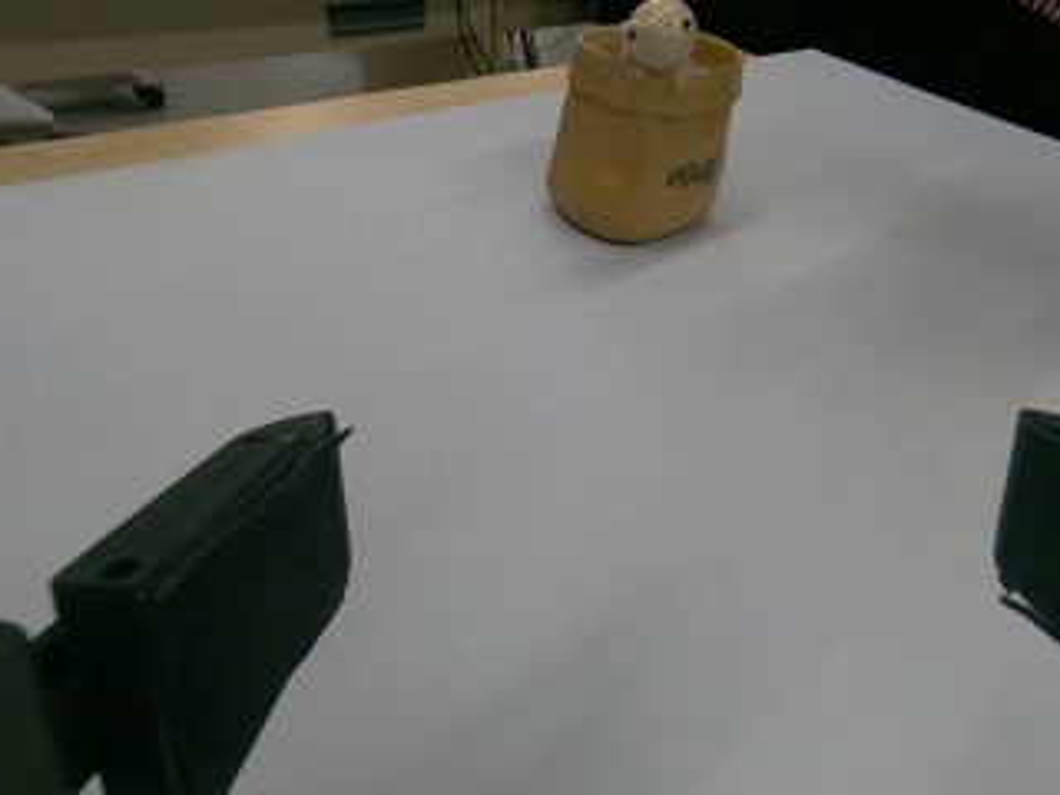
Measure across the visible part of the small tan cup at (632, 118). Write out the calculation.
True span ≈ 7.4 cm
Edges: (565, 103), (727, 140)
Span in pixels = √((727 − 565)² + (140 − 103)²) = 166 px
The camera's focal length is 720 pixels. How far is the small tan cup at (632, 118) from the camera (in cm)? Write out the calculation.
Depth = focal length × true span ÷ span in pixels = 720 × 7.4 ÷ 166 = 32.1 cm
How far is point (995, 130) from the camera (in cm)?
53.3
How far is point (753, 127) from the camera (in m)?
0.478
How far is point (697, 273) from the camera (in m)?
0.323
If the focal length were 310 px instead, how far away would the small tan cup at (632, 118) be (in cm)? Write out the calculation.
Depth = focal length × true span ÷ span in pixels = 310 × 7.4 ÷ 166 = 13.8 cm
